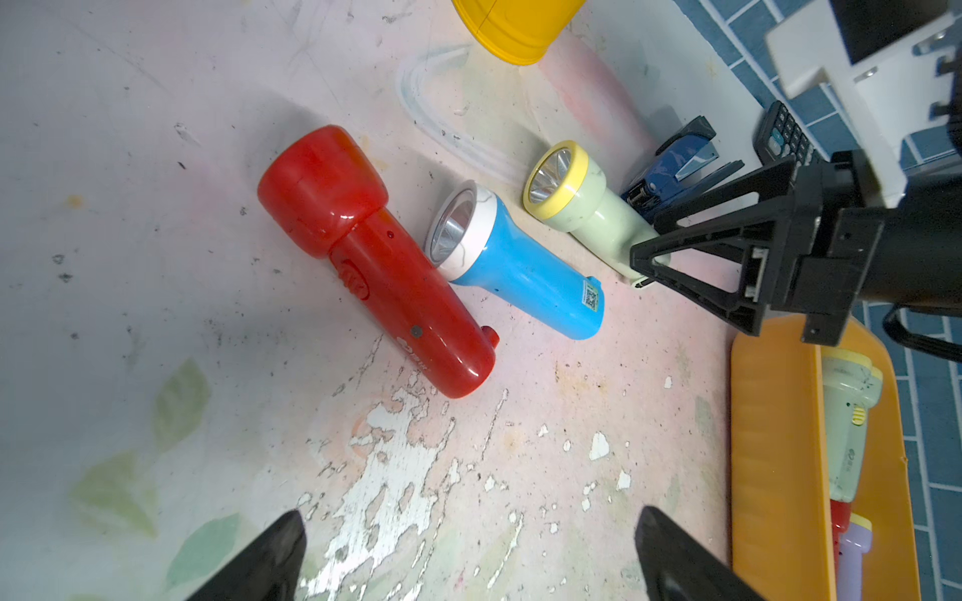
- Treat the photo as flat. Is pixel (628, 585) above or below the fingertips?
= below
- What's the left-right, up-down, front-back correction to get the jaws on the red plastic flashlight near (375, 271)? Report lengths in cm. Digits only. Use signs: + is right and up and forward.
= [-4.0, +4.1, +7.4]
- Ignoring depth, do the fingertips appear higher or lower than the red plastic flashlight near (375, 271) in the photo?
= lower
